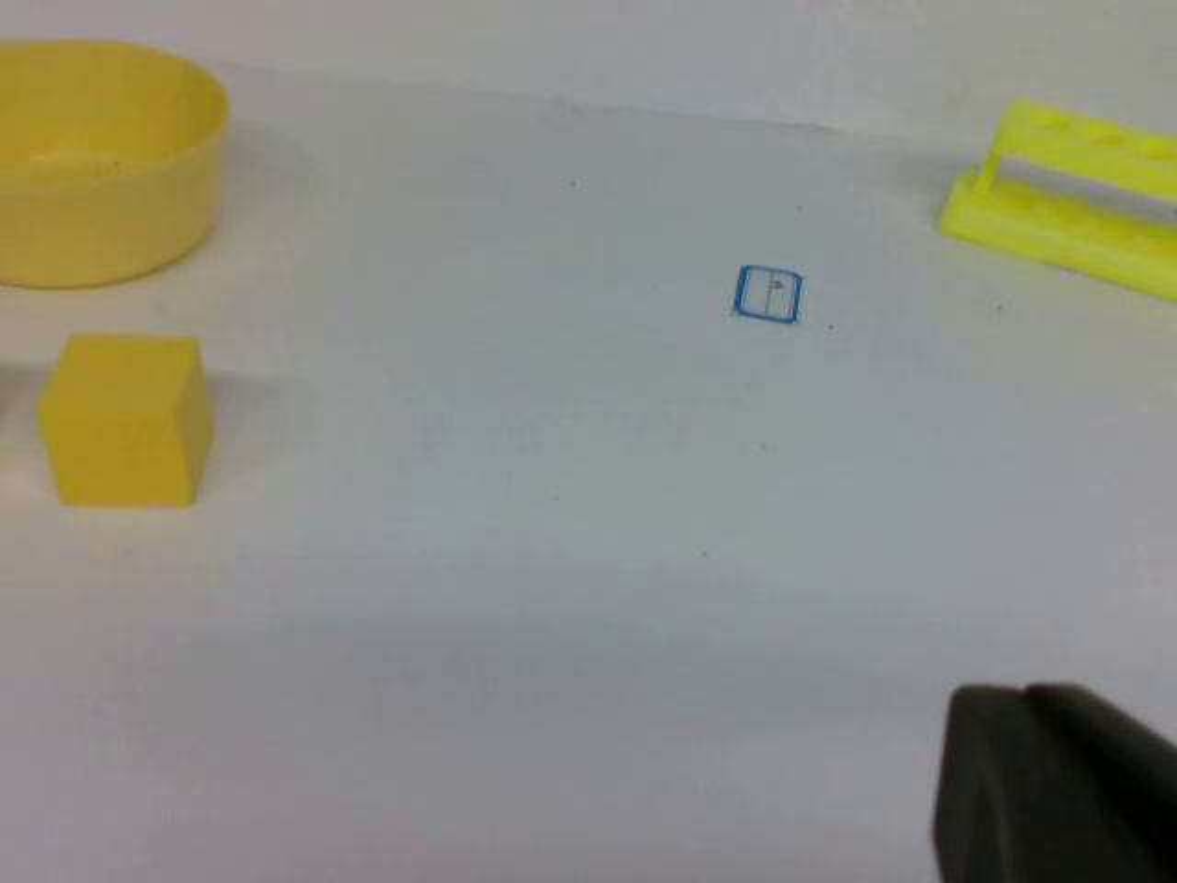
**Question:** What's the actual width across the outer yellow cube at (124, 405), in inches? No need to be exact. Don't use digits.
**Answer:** two inches

